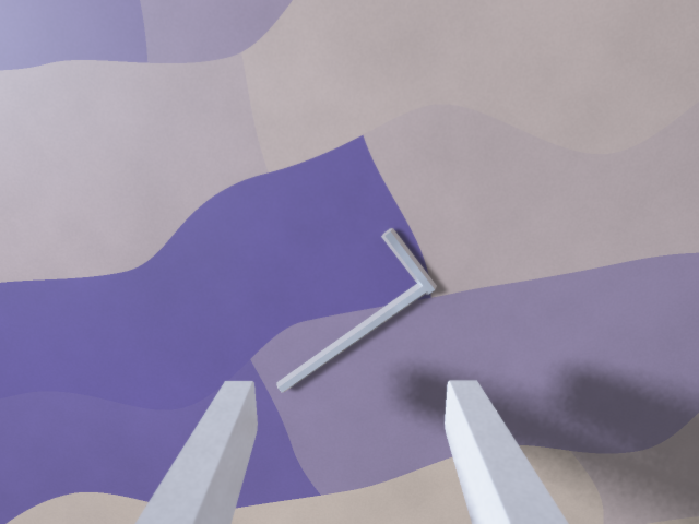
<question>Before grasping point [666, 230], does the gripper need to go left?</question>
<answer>Nope</answer>
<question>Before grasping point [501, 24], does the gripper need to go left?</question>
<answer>Nope</answer>
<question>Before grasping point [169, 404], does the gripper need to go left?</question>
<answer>Yep</answer>
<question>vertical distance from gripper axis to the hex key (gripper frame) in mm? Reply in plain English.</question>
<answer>The hex key is 9 millimetres up.</answer>
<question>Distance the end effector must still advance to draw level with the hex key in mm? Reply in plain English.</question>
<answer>About 33 millimetres.</answer>
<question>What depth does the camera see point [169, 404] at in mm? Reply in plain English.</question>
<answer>That's 158 millimetres.</answer>
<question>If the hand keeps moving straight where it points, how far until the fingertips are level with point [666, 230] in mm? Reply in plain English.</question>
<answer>Looks like 37 millimetres.</answer>
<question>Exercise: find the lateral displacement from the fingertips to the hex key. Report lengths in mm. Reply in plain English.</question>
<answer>Approximately 8 millimetres to the right.</answer>
